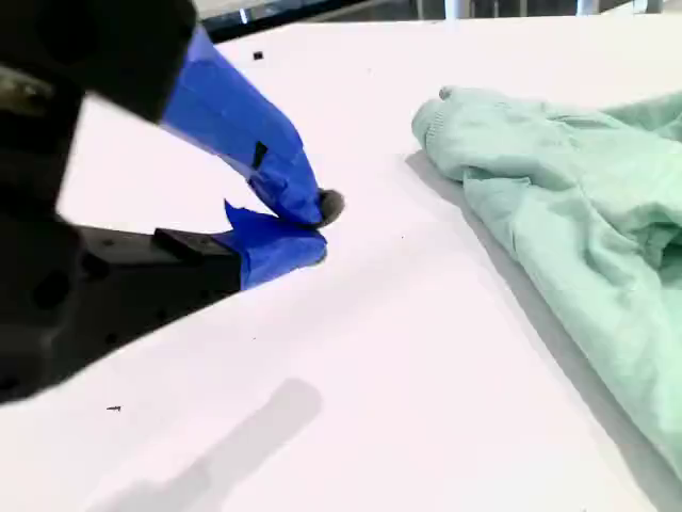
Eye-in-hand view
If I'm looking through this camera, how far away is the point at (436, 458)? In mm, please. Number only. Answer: 119
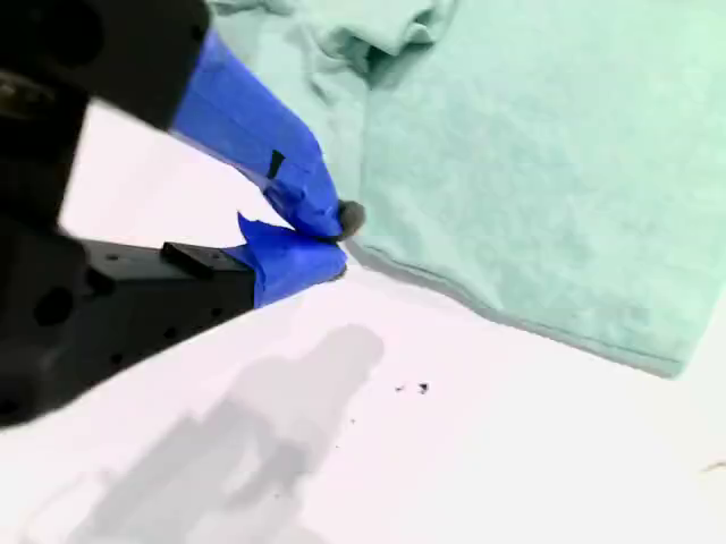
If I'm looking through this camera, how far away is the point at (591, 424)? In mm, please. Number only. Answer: 142
